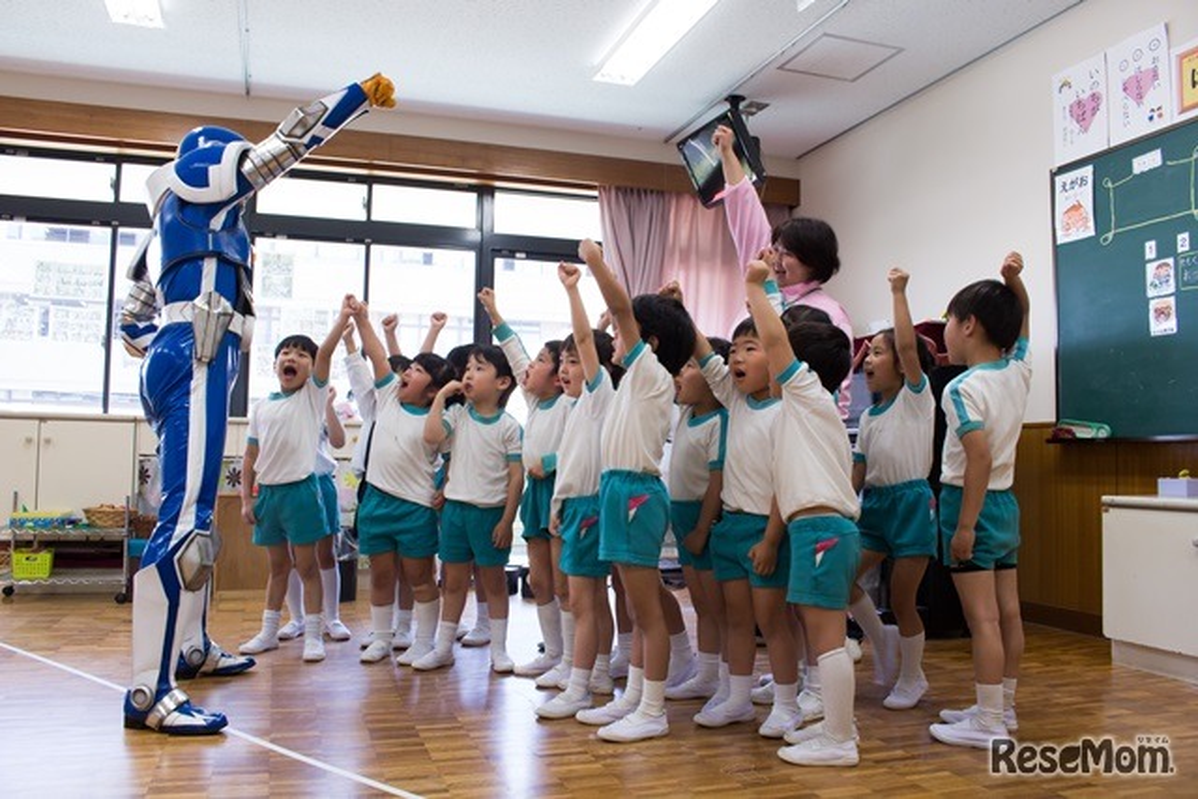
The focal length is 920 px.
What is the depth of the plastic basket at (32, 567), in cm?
467.6
